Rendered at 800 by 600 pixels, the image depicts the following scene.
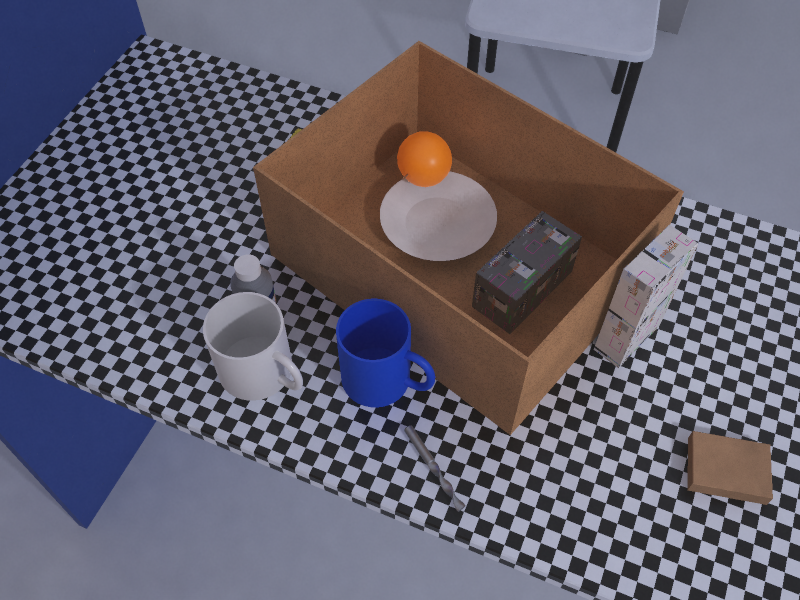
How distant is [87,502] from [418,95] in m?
1.110

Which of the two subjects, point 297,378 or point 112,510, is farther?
point 112,510

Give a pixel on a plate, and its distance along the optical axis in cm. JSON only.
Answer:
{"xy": [439, 218], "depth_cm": 116.4}

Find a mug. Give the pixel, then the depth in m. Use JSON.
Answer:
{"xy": [377, 340], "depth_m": 1.038}

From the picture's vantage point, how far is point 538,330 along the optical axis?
3.501ft

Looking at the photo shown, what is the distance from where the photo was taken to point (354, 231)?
115.6cm

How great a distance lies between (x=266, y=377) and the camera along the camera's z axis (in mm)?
981

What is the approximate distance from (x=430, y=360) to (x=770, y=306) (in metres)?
0.452

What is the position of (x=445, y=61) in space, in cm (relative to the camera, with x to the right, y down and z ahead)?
(5.9, -31.1, 110.7)

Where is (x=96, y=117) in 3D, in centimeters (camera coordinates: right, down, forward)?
(-45.8, -27.5, 128.2)

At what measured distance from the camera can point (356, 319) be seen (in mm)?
987

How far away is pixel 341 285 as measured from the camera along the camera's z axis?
104.3 cm

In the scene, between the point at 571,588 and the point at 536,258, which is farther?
the point at 536,258

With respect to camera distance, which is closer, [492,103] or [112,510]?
[492,103]

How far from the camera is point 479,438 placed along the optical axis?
98.8 cm

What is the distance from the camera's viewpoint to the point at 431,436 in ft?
3.245

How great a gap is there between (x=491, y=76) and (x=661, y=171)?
1.925 ft

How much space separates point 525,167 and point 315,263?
12.34 inches

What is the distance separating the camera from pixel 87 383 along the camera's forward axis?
102.9 centimetres
